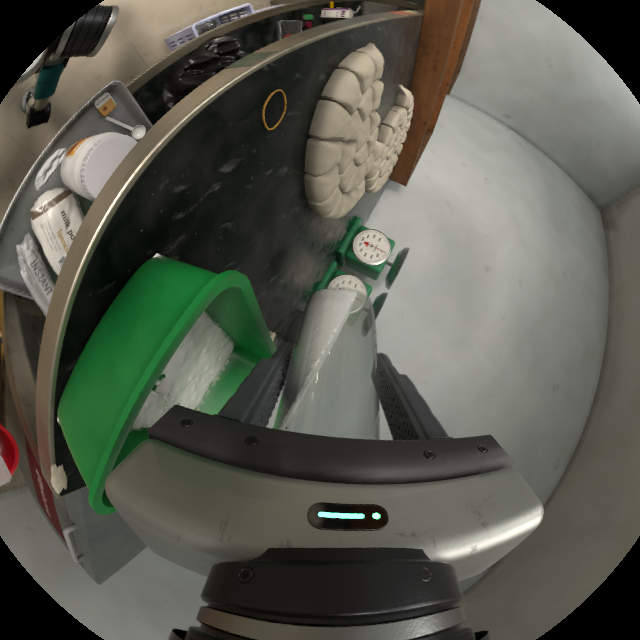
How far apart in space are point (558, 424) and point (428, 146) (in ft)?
5.59

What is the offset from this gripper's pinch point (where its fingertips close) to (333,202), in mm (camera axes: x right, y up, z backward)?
(9, 211, -112)

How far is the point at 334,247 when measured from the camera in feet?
1.97

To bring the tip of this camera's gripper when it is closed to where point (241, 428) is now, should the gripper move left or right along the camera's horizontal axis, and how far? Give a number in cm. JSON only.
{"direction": "left", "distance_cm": 3.8}

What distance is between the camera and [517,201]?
0.87m

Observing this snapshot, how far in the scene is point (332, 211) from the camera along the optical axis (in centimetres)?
35.3

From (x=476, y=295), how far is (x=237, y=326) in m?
0.97

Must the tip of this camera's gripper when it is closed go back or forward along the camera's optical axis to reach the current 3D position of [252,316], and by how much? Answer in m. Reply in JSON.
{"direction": "back", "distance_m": 0.042}

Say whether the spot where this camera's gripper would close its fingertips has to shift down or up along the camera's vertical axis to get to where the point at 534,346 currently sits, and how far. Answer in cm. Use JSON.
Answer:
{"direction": "down", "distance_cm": 9.0}

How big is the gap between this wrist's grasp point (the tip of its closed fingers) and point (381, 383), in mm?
53

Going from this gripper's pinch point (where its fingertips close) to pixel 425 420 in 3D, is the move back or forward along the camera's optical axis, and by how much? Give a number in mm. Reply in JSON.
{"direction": "back", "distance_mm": 105}

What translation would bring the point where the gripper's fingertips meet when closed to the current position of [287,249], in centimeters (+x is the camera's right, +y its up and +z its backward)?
(-6.1, 14.3, -13.5)

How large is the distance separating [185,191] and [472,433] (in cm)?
112.0

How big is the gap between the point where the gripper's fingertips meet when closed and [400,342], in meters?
0.69

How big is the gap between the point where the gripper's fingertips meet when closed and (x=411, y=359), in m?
0.71

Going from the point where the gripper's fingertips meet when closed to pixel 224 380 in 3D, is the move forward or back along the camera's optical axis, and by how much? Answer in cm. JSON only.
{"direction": "forward", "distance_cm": 10.3}

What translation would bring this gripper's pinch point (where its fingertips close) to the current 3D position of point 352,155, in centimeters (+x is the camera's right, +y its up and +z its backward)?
(3.6, 27.6, -7.4)

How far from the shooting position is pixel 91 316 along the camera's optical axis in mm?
96

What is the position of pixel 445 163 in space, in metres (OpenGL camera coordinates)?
(0.677, 0.844, -0.928)

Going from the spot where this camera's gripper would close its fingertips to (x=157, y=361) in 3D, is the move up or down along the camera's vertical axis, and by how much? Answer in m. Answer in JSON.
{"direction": "up", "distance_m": 0.018}
